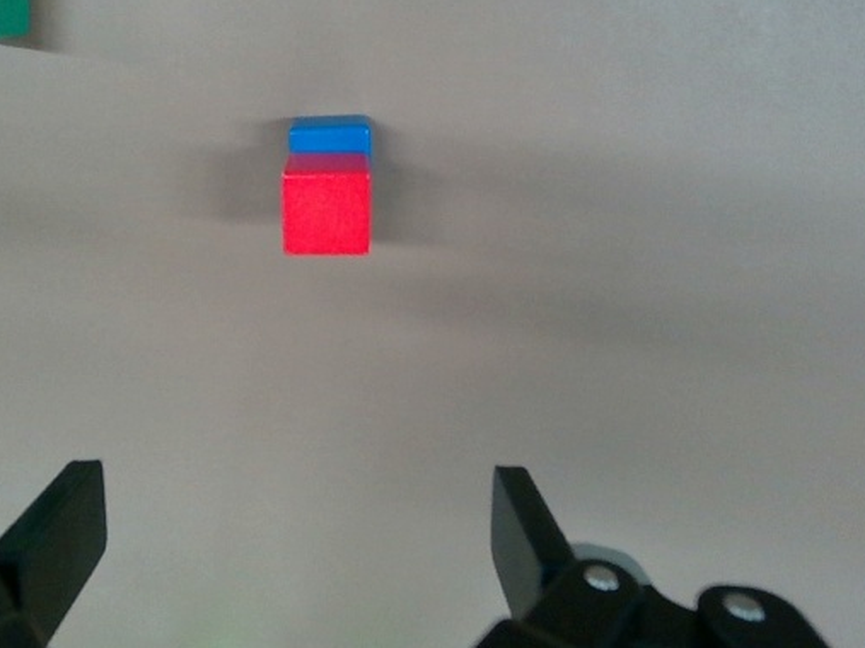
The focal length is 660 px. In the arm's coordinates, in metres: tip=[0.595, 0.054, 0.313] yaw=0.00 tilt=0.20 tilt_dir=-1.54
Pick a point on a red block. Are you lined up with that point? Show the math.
Red block: at (323, 186)
Going straight down, the gripper lands at: (322, 230)
Error right in the picture ≈ 0.000 m
Error up in the picture ≈ 0.025 m
Picture right, in the arm's axes = (cos(yaw), sin(yaw)) = (cos(0.00), sin(0.00)) = (1.000, 0.000)
Picture up, in the arm's axes = (-sin(yaw), cos(yaw)) = (0.000, 1.000)
Move = error right · picture right + error up · picture up = 0.000 · (1.000, 0.000) + 0.025 · (0.000, 1.000) = (0.000, 0.025) m
Goal = tip + move = (0.595, 0.054) + (0.000, 0.025) = (0.595, 0.079) m
Length of the move = √(0.000² + 0.025²) = 0.025 m
Lined up (within 0.02 m)? 0.025 ≥ 0.02, so no
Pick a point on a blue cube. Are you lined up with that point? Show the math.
Blue cube: at (316, 135)
Going straight down, the gripper lands at: (322, 230)
Error right in the picture ≈ -0.004 m
Error up in the picture ≈ 0.045 m
Picture right, in the arm's axes = (cos(yaw), sin(yaw)) = (cos(0.00), sin(0.00)) = (1.000, 0.000)
Picture up, in the arm's axes = (-sin(yaw), cos(yaw)) = (0.000, 1.000)
Move = error right · picture right + error up · picture up = -0.004 · (1.000, 0.000) + 0.045 · (0.000, 1.000) = (-0.004, 0.045) m
Goal = tip + move = (0.595, 0.054) + (-0.004, 0.045) = (0.591, 0.099) m
Length of the move = √((-0.004)² + 0.045²) = 0.045 m
Lined up (within 0.02 m)? 0.045 ≥ 0.02, so no
